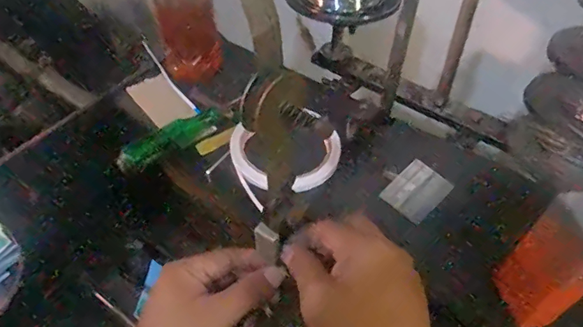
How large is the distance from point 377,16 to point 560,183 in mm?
242

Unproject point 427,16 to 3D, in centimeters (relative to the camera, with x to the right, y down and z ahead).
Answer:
(22.1, -24.1, 75.1)

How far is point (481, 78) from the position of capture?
0.74 metres

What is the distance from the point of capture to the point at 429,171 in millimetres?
403

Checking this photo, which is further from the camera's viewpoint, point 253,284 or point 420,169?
point 420,169

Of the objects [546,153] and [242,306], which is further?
[546,153]

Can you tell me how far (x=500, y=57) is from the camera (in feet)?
2.34

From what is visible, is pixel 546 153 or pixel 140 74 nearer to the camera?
pixel 546 153

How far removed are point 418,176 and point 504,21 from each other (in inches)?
16.67

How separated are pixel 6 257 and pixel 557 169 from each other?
58.7 cm

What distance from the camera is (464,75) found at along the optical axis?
0.76 m

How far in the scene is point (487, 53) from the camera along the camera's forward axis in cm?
72.2

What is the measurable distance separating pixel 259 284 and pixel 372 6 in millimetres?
313

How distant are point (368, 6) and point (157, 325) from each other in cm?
36.5

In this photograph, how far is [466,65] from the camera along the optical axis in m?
0.75

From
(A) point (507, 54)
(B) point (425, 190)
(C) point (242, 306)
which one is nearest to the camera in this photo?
(C) point (242, 306)

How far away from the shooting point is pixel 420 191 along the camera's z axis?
387 mm

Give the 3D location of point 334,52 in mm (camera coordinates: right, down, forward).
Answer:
(52, -133, 553)

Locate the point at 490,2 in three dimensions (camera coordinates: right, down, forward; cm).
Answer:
(29.6, -24.1, 68.6)

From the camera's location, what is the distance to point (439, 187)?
391 mm

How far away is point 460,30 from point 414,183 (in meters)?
0.16

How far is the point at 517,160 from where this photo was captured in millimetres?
450

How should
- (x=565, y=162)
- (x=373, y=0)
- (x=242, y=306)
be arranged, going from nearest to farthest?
(x=242, y=306) → (x=565, y=162) → (x=373, y=0)
